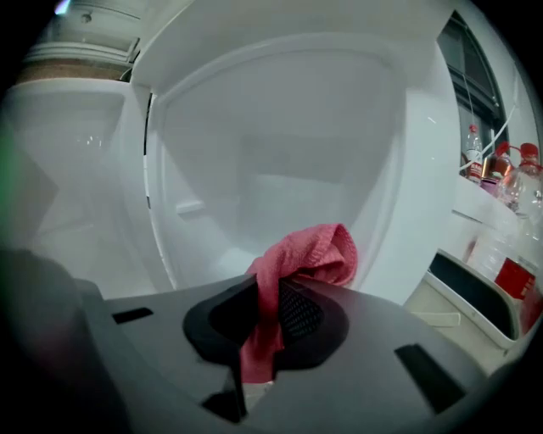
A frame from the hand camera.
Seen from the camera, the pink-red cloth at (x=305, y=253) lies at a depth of 99 mm.
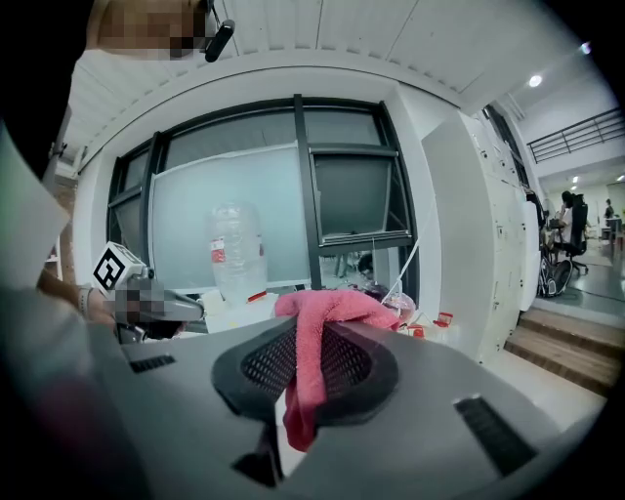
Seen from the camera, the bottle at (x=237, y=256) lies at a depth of 587 mm.
